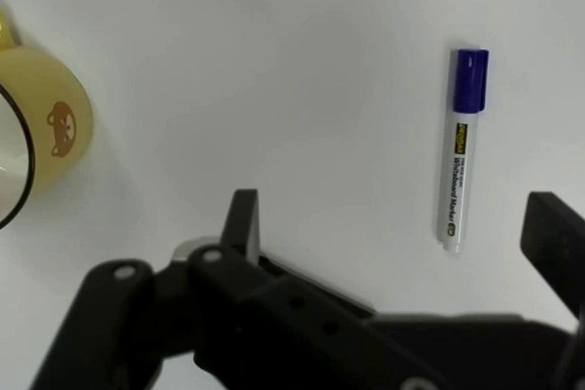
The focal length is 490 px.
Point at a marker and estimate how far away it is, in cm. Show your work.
Location: (470, 72)
Edges: (445, 249), (475, 50)
Size in pixels = √((475 − 445)² + (249 − 50)²) = 201 px
Actual size ≈ 13.0 cm
Distance from the camera = focal length × actual size ÷ size in pixels = 490 × 13.0 ÷ 201 = 31.7 cm
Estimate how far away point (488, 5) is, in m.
0.295
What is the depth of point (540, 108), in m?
0.312
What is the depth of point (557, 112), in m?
0.313
